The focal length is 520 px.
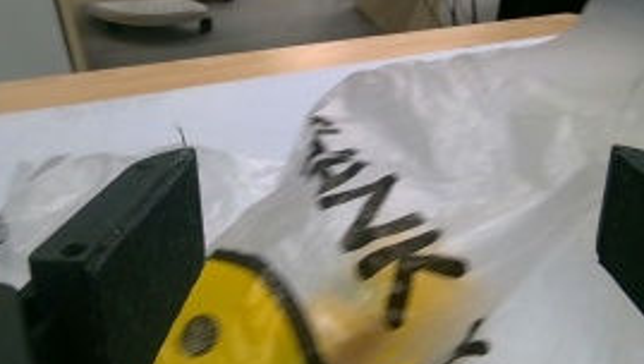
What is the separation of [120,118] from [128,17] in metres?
1.551

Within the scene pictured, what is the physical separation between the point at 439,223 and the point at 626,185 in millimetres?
68

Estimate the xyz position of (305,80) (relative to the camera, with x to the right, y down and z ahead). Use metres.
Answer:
(-0.016, -0.102, 0.515)

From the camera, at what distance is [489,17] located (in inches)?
75.34

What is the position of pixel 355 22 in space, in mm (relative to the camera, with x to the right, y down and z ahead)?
(139, -654, 2090)

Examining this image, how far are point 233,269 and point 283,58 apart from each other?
0.453 metres

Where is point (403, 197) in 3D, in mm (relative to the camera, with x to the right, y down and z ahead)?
(26, 5, 162)

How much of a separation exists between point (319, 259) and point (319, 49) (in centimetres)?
48.9

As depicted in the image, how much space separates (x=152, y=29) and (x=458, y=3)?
1.141 meters

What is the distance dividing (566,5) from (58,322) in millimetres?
1571

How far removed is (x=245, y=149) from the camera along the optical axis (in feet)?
1.382

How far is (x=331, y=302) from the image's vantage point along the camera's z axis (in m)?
0.145

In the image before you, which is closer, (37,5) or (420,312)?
(420,312)

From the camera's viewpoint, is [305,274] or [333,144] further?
[333,144]

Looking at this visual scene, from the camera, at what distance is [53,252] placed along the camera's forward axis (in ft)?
0.219

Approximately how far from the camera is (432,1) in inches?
68.46

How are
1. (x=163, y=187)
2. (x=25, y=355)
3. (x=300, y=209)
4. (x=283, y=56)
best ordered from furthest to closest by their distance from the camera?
1. (x=283, y=56)
2. (x=300, y=209)
3. (x=163, y=187)
4. (x=25, y=355)

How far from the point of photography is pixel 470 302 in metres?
0.147

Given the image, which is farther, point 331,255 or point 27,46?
point 27,46

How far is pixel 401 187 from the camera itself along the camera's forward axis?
16.6 centimetres

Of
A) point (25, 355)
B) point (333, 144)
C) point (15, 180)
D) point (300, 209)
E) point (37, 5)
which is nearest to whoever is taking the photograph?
point (25, 355)

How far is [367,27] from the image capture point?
2067 mm

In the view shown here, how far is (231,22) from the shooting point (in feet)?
6.620
